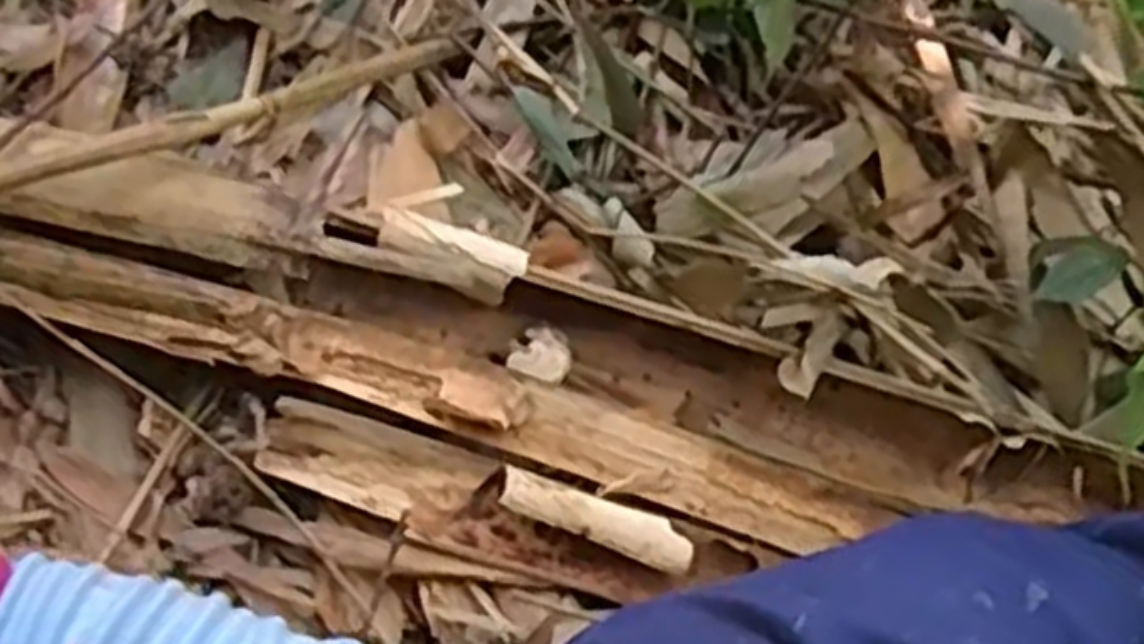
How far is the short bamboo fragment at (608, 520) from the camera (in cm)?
67.2
